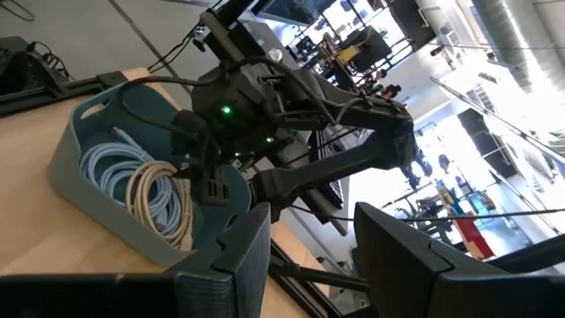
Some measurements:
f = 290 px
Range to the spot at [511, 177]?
4.16m
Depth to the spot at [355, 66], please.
3.35m
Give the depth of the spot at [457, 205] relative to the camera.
4.32m
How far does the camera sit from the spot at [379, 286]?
0.08m
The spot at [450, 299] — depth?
0.05m
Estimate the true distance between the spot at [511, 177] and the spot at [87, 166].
5.22m
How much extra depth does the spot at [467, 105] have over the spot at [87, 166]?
3.92m
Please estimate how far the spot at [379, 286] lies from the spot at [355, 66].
3.56m
